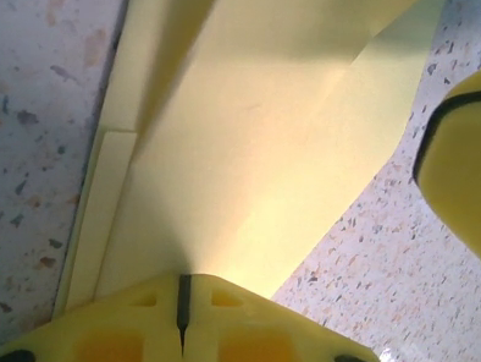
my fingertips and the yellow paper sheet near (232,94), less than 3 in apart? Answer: yes
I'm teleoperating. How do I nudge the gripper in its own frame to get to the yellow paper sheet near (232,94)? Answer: right: 0.3 in; up: 1.6 in; forward: 0.4 in
